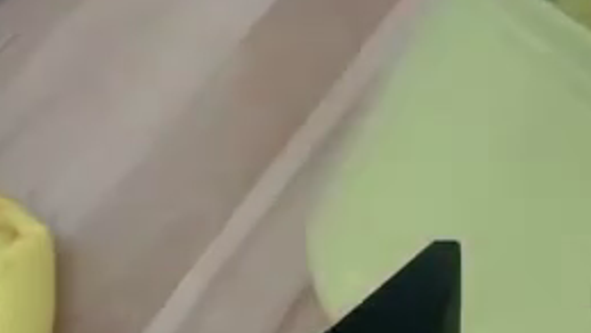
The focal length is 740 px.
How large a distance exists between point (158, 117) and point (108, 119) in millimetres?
20

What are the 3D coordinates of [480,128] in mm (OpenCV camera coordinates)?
(36, -7, 143)

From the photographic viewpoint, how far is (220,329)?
30.9 cm

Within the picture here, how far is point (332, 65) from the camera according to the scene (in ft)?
1.131

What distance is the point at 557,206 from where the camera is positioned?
134mm

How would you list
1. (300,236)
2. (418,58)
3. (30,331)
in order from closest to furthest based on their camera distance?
(418,58) < (30,331) < (300,236)

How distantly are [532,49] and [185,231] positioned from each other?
215 mm

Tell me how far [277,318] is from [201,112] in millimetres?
95

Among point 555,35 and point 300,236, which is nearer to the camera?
point 555,35

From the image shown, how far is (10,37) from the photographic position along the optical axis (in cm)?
34.8

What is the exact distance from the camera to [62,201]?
326 mm

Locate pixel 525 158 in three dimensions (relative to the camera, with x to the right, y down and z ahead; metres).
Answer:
(0.044, -0.001, 0.136)

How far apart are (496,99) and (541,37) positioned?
0.015m

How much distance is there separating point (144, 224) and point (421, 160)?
190 mm

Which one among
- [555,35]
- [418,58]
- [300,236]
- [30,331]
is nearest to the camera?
[555,35]

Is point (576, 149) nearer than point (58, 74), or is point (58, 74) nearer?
point (576, 149)

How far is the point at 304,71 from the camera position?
34.4cm

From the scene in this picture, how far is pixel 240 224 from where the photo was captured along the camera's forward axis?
322 mm

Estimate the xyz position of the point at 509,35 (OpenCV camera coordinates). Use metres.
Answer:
(0.040, -0.025, 0.135)

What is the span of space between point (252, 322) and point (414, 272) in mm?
228

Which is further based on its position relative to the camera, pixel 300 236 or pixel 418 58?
pixel 300 236

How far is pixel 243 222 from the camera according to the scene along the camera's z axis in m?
0.322

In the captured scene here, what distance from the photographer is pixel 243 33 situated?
1.147 feet
